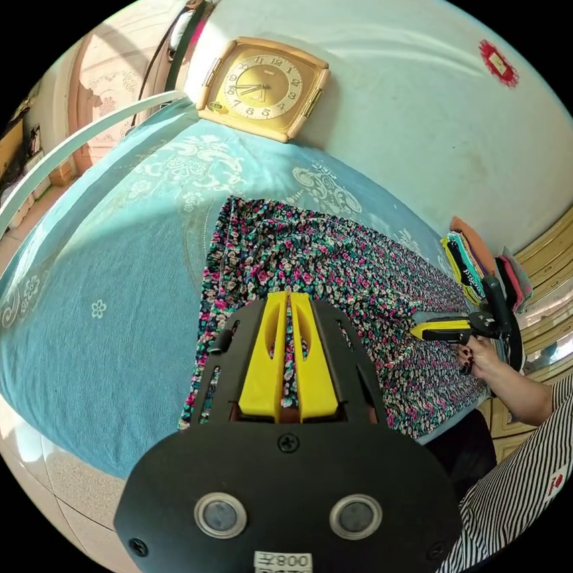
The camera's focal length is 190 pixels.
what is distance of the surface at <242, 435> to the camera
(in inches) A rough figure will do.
2 inches

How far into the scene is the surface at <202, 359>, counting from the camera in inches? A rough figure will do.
7 inches

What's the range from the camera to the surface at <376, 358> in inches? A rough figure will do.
12 inches

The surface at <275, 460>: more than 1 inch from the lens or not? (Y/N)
Y

